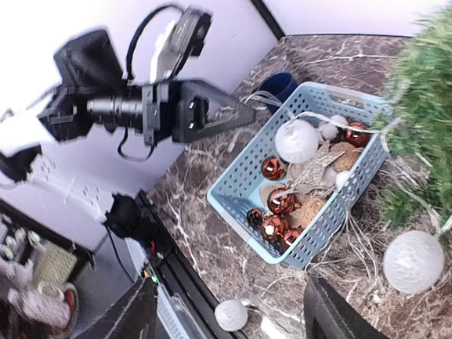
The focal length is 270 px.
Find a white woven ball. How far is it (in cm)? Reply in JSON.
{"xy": [296, 138], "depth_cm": 28.7}
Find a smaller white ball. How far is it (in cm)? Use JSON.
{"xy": [230, 312], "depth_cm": 35.4}
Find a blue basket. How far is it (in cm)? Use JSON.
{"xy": [233, 195], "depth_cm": 50.4}
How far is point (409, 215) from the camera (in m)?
0.32
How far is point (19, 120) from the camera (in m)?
0.33
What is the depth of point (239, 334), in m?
0.36
